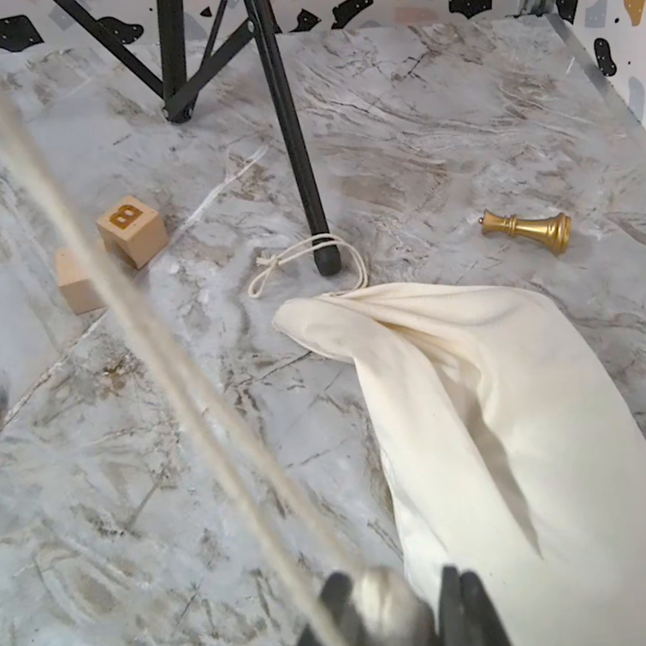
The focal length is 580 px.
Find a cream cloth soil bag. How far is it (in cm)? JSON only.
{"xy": [537, 499], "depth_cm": 25.6}
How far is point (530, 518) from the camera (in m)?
0.25
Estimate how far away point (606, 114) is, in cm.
56.0
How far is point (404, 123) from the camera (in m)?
0.52
